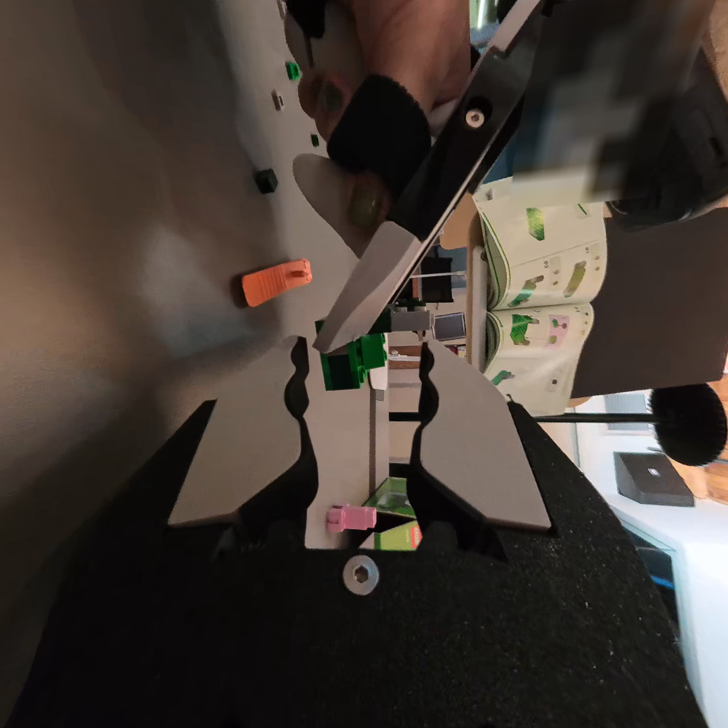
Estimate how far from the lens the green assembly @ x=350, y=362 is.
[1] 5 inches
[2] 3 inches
[1]
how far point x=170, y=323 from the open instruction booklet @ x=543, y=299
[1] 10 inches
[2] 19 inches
[2]
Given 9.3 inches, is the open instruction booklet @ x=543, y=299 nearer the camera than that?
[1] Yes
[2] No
[2]
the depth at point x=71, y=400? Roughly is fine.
3 inches
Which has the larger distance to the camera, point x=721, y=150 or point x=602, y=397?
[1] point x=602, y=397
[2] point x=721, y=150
[1]
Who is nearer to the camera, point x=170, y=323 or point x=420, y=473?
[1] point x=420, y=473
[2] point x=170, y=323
[1]
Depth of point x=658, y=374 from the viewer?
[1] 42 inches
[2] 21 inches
[2]
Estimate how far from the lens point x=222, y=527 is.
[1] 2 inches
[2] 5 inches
[1]
